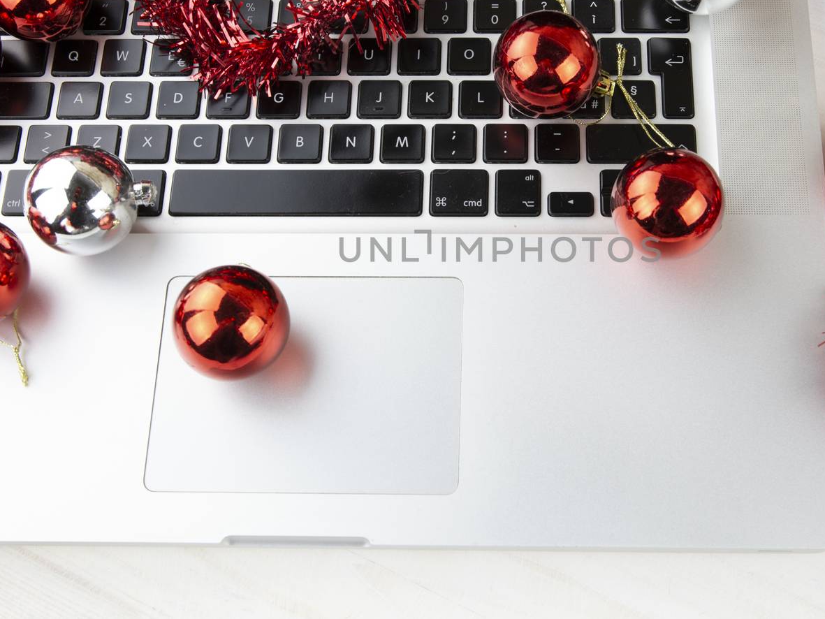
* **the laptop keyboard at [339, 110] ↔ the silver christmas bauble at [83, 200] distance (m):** 0.095
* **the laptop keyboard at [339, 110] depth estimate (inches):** 14.2
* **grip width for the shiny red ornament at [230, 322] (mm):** 39
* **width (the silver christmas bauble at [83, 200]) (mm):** 38
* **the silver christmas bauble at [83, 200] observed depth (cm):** 32.6
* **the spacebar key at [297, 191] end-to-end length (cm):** 9.2
